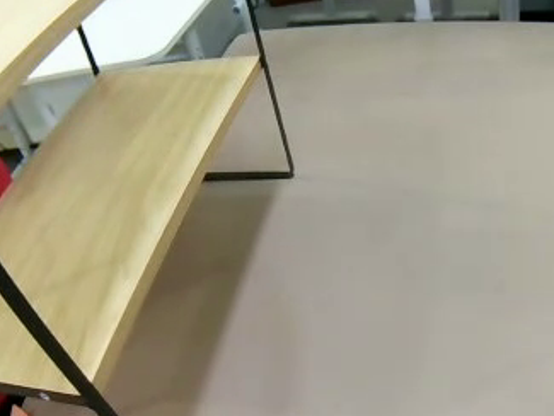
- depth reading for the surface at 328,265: 609 mm
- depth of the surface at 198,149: 520 mm
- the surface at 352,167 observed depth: 719 mm
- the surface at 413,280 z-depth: 569 mm
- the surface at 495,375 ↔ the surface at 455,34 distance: 615 mm
